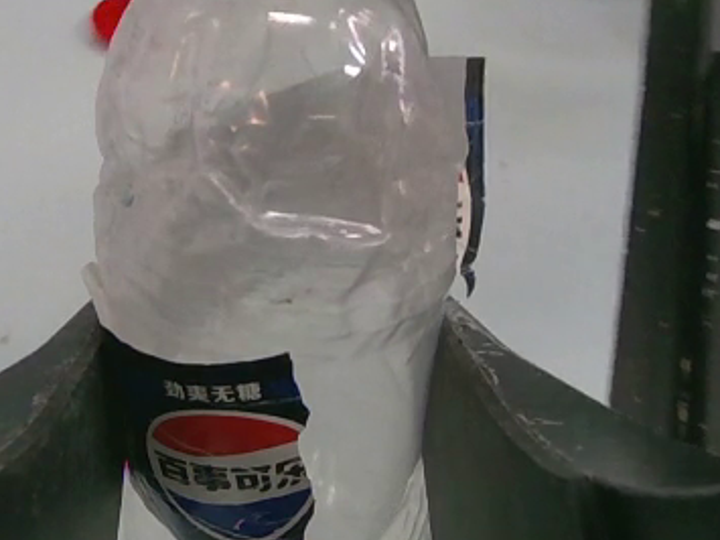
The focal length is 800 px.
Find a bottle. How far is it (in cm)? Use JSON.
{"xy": [264, 185], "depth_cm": 9.3}
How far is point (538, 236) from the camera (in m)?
0.340
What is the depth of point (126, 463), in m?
0.128
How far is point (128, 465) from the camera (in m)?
0.127
